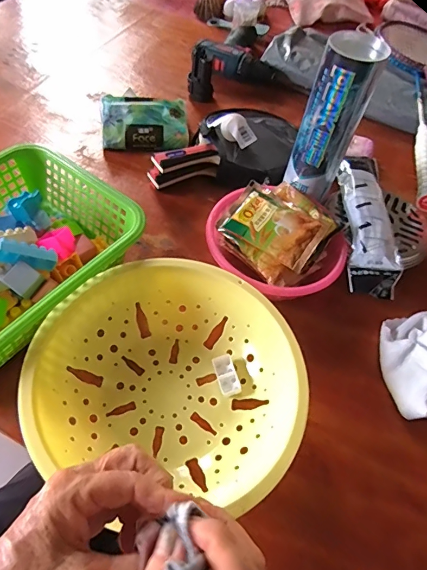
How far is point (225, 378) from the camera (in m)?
0.429
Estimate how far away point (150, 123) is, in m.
0.619
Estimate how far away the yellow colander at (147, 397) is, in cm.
40.9
